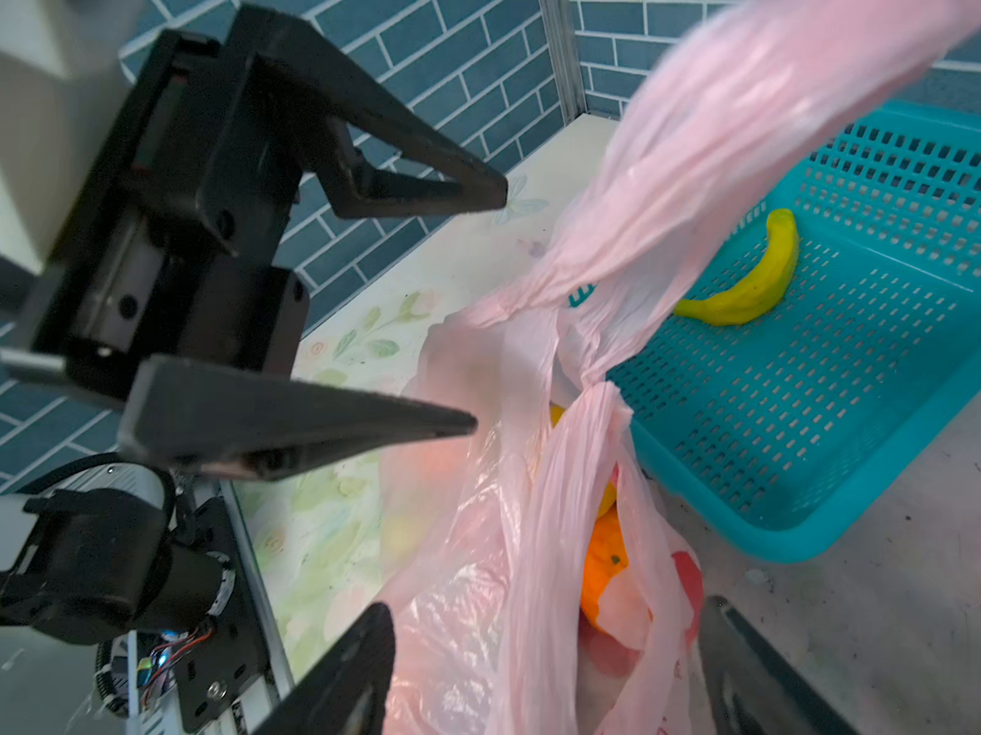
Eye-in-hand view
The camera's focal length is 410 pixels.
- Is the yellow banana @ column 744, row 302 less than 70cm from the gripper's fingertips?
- Yep.
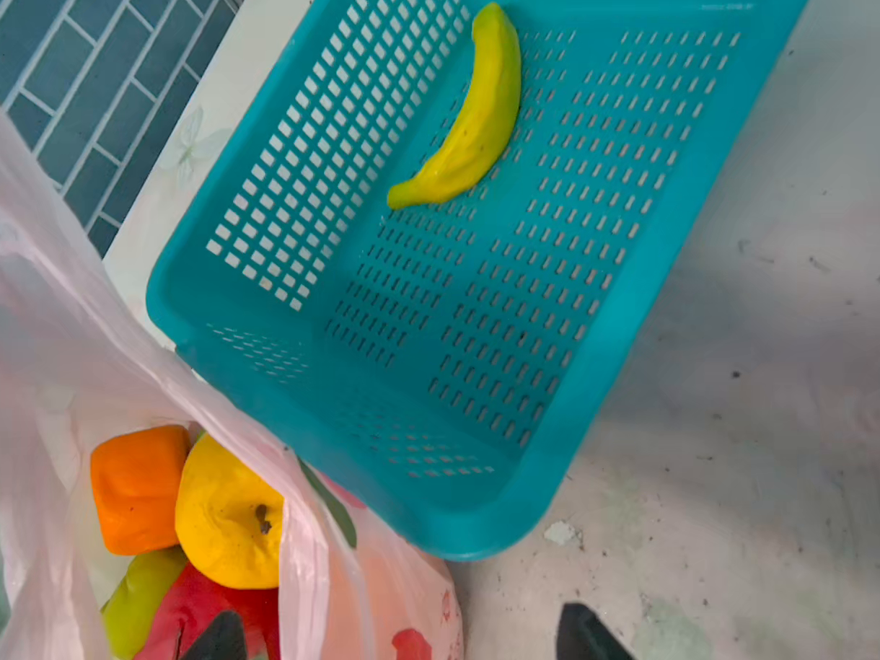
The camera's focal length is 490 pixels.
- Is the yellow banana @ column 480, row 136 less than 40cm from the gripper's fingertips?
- Yep.
